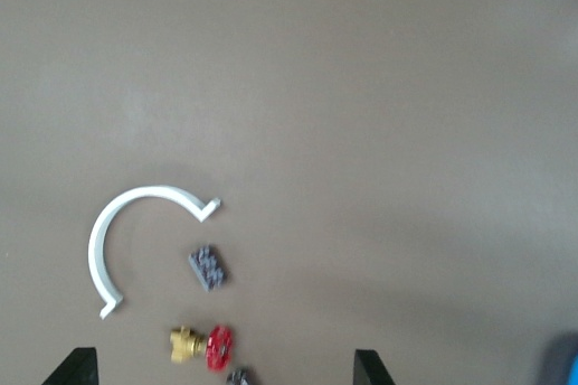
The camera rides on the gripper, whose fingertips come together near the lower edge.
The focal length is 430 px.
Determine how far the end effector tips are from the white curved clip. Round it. 0.36 m
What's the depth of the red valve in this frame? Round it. 0.49 m
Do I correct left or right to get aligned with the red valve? Left
